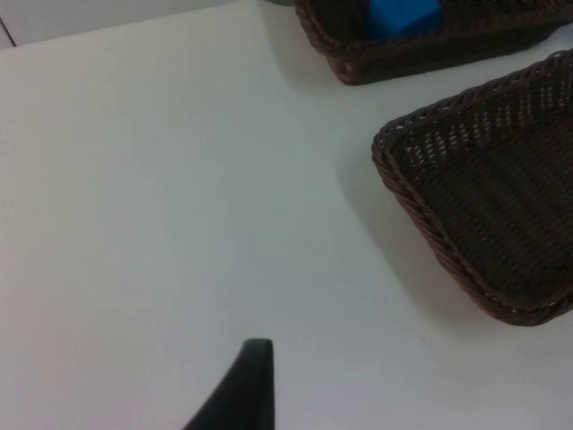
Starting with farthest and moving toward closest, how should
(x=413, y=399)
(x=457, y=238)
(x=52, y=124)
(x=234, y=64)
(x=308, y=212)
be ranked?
1. (x=234, y=64)
2. (x=52, y=124)
3. (x=308, y=212)
4. (x=457, y=238)
5. (x=413, y=399)

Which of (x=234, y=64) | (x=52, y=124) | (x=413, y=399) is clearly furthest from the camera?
(x=234, y=64)

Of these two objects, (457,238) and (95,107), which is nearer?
(457,238)

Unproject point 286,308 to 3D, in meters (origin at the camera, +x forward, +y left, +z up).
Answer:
(0.439, 0.003, -0.067)

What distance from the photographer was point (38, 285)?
0.45 m

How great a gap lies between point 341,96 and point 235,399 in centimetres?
49.9

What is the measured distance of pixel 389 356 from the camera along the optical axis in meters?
0.42

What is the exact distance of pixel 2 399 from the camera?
1.331 feet

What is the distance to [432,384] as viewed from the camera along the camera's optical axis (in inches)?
15.94

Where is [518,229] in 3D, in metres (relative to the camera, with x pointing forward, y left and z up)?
(0.455, -0.188, -0.004)

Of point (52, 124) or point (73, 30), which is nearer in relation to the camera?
point (52, 124)

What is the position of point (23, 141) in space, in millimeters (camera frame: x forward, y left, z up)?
(536, 257, 81)

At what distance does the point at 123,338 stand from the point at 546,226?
1.157ft

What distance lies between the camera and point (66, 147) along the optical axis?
531 millimetres

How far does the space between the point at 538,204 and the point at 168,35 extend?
41.8 centimetres

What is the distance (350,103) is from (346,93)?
1.3 cm

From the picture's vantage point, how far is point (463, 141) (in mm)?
485

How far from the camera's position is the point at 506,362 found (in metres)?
0.41

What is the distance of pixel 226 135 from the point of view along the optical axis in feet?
1.75

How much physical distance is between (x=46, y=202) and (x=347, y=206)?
0.889ft

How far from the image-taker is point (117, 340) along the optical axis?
1.404 feet

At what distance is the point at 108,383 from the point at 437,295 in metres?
0.26

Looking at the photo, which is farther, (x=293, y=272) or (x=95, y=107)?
(x=95, y=107)
